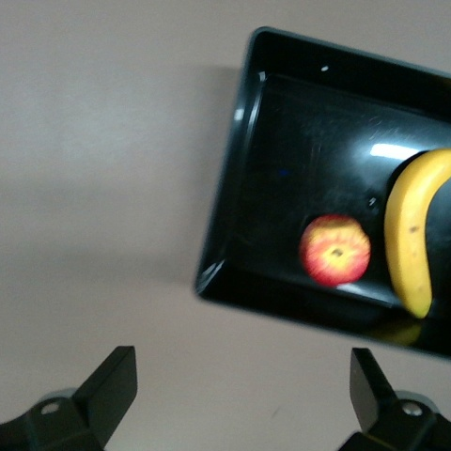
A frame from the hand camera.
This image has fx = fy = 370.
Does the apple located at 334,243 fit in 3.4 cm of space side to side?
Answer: Nope
